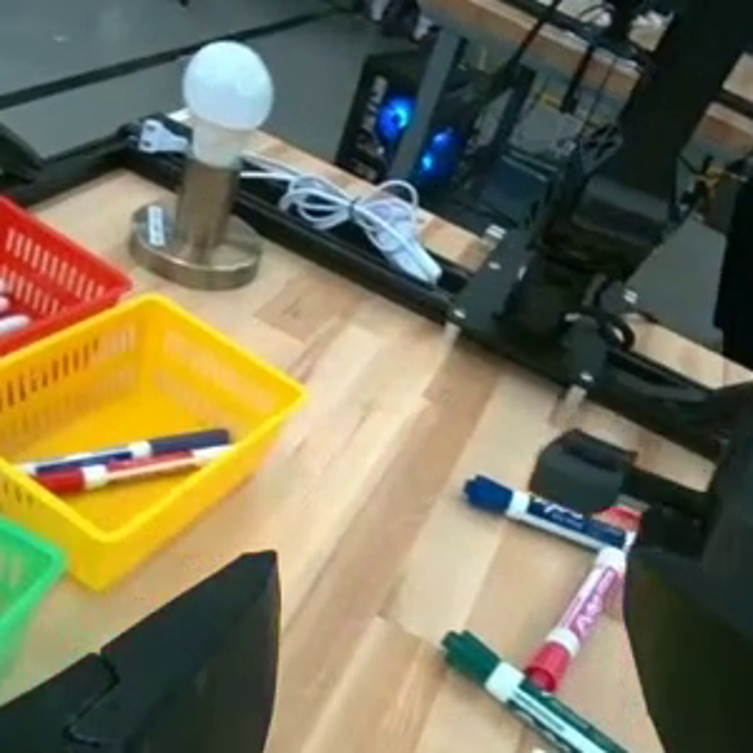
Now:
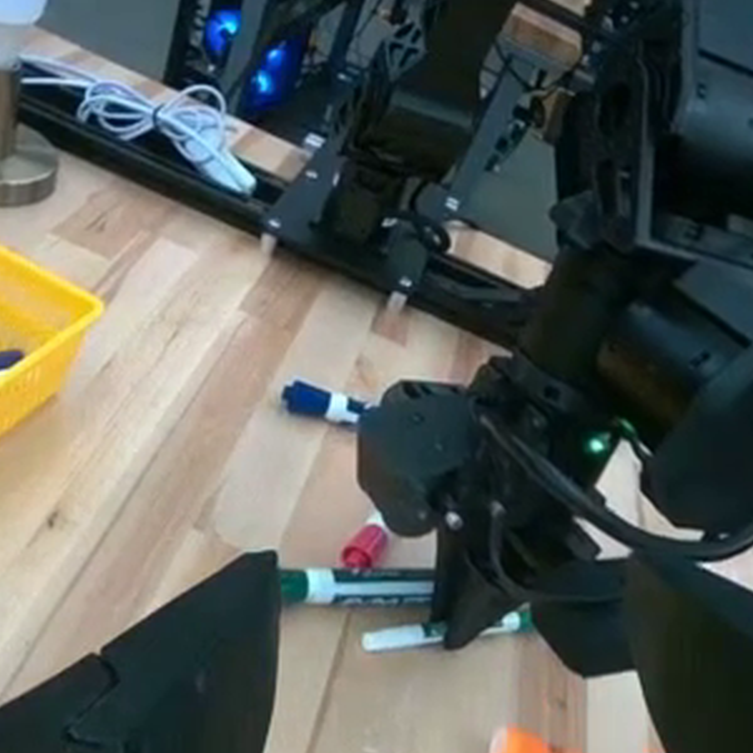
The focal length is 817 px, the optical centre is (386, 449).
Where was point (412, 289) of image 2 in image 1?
[592, 384]
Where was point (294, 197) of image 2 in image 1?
[478, 287]
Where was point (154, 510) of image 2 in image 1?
[341, 595]
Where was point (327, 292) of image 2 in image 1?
[506, 383]
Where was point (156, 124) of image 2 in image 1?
[352, 215]
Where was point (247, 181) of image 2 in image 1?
[433, 271]
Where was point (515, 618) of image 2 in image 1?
hidden
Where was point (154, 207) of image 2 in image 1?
[345, 293]
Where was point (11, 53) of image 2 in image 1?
[235, 154]
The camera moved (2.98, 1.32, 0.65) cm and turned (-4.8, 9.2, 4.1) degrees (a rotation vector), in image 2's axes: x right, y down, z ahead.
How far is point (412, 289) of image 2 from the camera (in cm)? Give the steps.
Same point in image 1: (592, 384)
Lens distortion: small
With the camera's turn undone = (592, 384) rotated by (4.8, -9.2, -4.1) degrees = (451, 307)
Shift in x = 451 - 412 = 39 px
Pixels from centre = 451 - 386 = 65 px
Depth = (focal length × move right - pixels from centre × move ahead) / shift = (817 × 2.98 - 65 × 0.65) / 39 = (2434.66 - 42.25) / 39 = 2392.41 / 39 = 61.3 cm
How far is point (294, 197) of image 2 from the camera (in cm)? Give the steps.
Same point in image 1: (478, 287)
Lens distortion: small
With the camera's turn undone = (478, 287) rotated by (4.8, -9.2, -4.1) degrees = (332, 214)
Shift in x = 332 - 294 = 38 px
Pixels from centre = 332 - 386 = -54 px
Depth = (focal length × move right - pixels from centre × move ahead) / shift = (817 × 2.98 - (-54) × 0.65) / 38 = (2434.66 - (-35.1)) / 38 = 2469.76 / 38 = 65.0 cm
